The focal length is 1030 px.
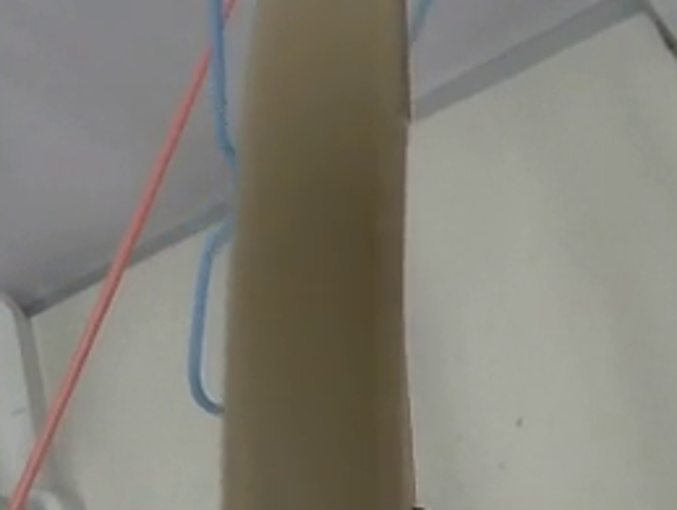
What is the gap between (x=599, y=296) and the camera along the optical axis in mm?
604

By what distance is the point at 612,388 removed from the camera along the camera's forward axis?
0.574 meters

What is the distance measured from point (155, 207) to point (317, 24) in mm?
675

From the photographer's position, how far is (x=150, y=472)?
66.5cm

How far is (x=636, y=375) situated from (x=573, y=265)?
83mm

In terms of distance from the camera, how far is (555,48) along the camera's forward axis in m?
0.703

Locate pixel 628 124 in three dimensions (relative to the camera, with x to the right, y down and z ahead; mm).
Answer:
(184, -81, 654)

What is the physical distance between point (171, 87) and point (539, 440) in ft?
1.027

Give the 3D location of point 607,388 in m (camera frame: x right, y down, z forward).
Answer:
(0.154, 0.076, 0.575)

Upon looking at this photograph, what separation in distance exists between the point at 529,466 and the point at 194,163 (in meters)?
0.311

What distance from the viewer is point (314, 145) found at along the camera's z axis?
0.221 feet

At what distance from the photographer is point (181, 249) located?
74.7cm

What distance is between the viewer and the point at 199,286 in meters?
0.724

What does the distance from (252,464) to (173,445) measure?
0.626 m

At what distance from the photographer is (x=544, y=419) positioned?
1.903 ft

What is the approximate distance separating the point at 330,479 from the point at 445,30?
25.67 inches

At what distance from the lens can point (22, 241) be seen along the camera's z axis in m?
0.725

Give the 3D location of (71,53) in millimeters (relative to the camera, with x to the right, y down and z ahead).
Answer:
(-152, -113, 617)
